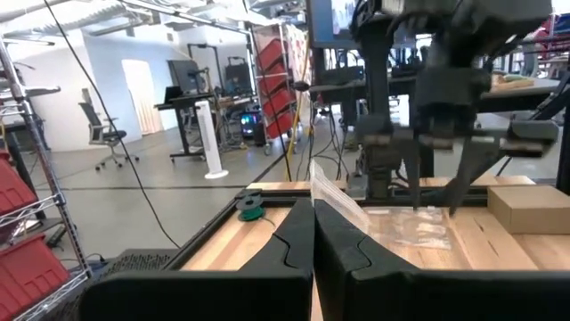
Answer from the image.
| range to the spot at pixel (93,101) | 16.4 ft |
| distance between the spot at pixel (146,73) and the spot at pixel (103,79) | 2.3 ft |
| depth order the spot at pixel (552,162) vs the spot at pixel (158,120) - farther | The spot at pixel (158,120) |
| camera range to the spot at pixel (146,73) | 17.5 ft |
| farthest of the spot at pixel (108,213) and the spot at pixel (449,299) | The spot at pixel (108,213) |
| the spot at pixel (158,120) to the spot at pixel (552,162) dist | 18.9 ft |
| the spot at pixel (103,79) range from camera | 16.5 ft |
